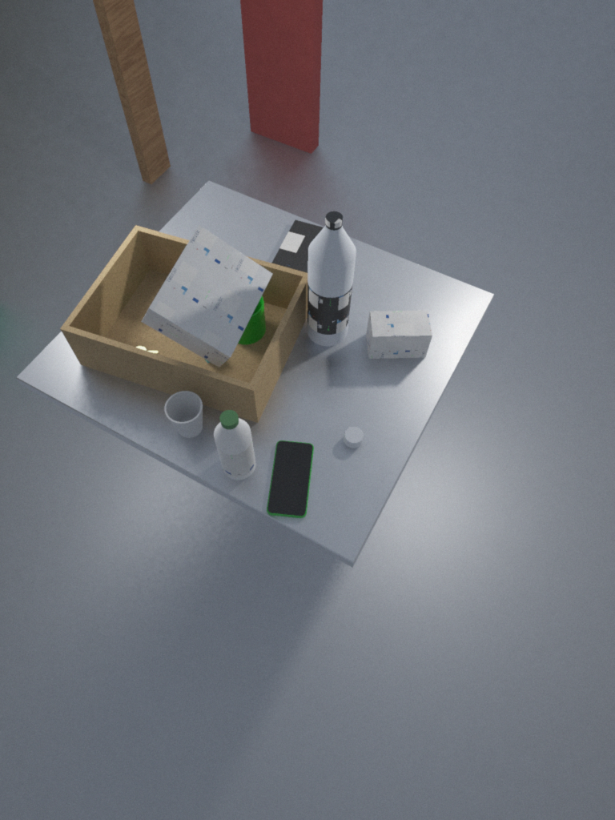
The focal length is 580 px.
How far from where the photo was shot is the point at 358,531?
104.4 cm

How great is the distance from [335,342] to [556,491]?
1.073 metres

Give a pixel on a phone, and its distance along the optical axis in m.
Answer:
(291,479), 1.085 m

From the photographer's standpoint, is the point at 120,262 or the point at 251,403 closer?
the point at 251,403

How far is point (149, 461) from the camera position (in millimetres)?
1935

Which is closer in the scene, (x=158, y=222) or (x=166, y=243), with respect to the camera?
(x=166, y=243)

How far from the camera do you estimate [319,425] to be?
1152mm

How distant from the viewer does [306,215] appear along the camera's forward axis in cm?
253.4

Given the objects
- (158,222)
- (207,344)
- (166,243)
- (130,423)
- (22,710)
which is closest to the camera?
(207,344)

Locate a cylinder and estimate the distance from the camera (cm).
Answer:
[353,437], 111.7 cm

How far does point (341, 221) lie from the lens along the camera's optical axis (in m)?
1.000

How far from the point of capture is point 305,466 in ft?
3.603

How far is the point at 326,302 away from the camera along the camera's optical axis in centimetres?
112.9

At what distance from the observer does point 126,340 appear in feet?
4.095

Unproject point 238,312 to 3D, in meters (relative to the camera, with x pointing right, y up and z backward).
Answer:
(-0.130, 0.182, -1.096)

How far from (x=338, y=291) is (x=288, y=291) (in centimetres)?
17.3

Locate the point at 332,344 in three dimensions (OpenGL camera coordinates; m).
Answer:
(0.054, 0.139, -1.247)

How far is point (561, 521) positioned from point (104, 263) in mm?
1958

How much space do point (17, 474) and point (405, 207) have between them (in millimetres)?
1879
